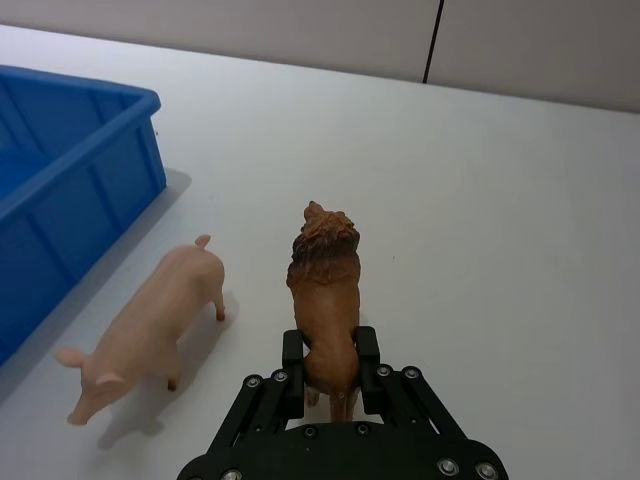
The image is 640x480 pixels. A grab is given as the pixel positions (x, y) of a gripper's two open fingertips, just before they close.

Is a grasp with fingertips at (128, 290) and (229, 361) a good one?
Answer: Yes

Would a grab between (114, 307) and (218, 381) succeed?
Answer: Yes

